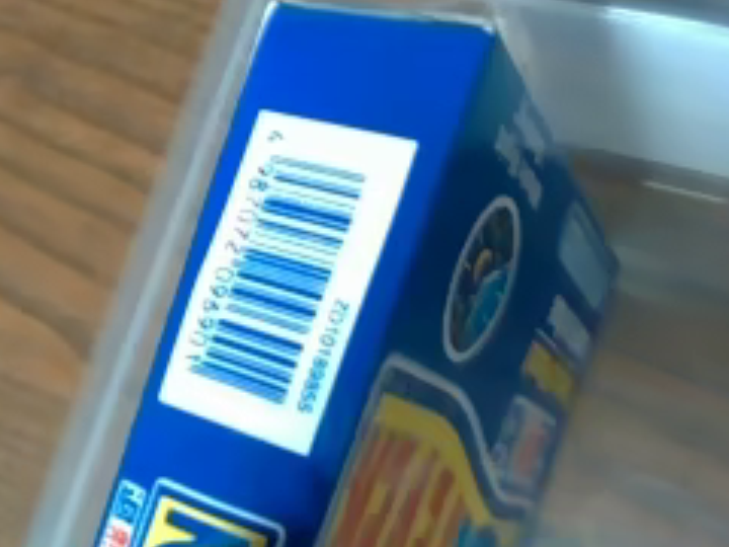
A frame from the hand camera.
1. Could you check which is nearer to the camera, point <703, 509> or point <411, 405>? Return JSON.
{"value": "point <411, 405>"}
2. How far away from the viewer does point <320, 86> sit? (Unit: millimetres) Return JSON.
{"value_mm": 105}
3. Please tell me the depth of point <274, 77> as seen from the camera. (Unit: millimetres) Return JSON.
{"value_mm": 107}
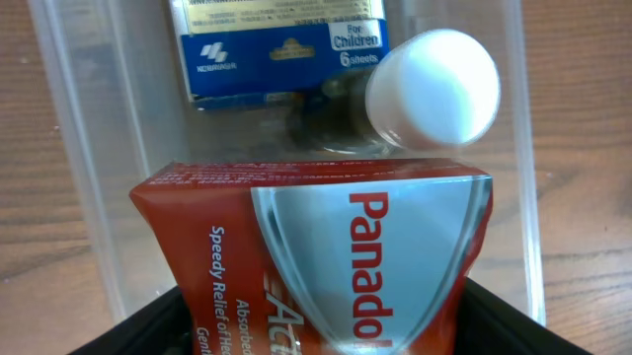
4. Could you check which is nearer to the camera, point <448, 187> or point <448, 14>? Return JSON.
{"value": "point <448, 187>"}
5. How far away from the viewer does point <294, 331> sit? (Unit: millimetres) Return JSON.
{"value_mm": 72}
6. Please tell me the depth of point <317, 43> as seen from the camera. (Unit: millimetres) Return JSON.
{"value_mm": 161}
